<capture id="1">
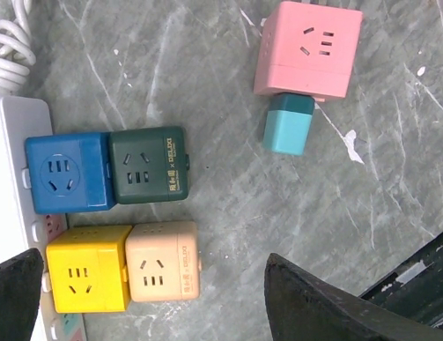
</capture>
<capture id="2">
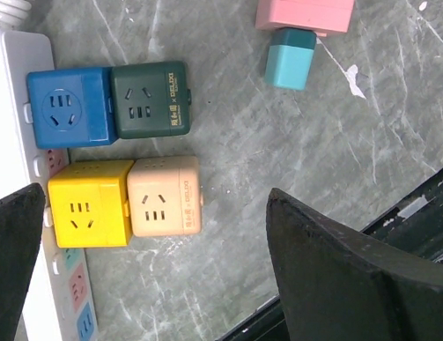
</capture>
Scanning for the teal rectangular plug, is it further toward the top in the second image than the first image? yes
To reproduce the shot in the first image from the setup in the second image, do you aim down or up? up
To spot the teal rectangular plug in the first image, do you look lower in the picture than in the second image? yes
